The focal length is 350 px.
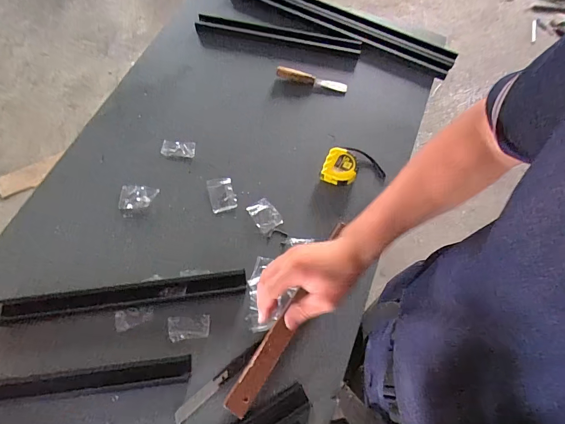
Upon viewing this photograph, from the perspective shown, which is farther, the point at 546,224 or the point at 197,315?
the point at 197,315

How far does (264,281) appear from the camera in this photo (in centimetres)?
40.6

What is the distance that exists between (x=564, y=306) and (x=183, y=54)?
88.4 centimetres

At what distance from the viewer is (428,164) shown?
409 mm

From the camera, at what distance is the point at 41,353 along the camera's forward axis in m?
0.565

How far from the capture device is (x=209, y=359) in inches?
22.11

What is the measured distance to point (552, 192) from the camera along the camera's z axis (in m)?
0.224

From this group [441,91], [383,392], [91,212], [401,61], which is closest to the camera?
[383,392]

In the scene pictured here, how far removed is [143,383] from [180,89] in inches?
23.89

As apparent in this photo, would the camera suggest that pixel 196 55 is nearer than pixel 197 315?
No

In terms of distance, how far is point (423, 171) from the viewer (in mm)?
411

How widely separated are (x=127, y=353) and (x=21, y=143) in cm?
157.6

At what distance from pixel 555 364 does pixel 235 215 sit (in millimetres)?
541

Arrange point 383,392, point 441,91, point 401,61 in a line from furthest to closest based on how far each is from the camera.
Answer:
point 441,91 > point 401,61 > point 383,392

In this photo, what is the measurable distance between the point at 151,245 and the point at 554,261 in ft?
1.989

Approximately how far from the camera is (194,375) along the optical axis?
0.550 m

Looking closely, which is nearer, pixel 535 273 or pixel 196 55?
pixel 535 273

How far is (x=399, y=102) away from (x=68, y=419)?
36.08 inches

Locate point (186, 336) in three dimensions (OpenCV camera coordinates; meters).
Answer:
(-0.156, 0.203, 0.574)

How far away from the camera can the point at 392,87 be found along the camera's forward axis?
88.7 centimetres

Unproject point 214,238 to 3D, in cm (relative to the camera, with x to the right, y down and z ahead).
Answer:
(-12.7, 5.0, 66.3)

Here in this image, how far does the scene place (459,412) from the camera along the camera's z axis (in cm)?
27.0

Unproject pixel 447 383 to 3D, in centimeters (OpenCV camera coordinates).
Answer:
(13.3, 13.8, 28.5)
